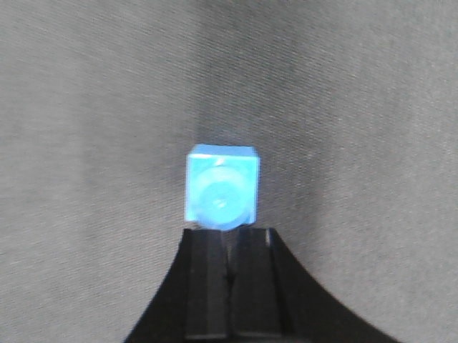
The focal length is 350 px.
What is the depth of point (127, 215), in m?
0.197
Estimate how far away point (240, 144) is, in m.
0.190
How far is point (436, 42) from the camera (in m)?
0.180
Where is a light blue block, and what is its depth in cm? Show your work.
Pixel: (222, 173)
Edges: (186, 185), (257, 189)
Size in the image = sqrt((257 - 186)^2 + (189 - 185)^2) = 71 px
Real size ≈ 3.1 cm
Distance from the camera = focal length * real size / size in the image = 350 * 3.1 / 71 = 15.3 cm
